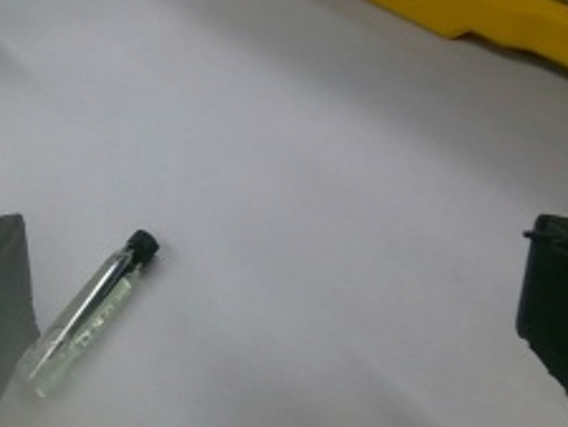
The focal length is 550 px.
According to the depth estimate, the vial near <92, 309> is 0.146 meters from the camera.
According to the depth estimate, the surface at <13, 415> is 0.126 meters from the camera.
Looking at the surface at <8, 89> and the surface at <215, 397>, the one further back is the surface at <8, 89>.
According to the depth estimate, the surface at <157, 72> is 0.219 meters from the camera.
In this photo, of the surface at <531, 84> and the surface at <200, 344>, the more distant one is the surface at <531, 84>.
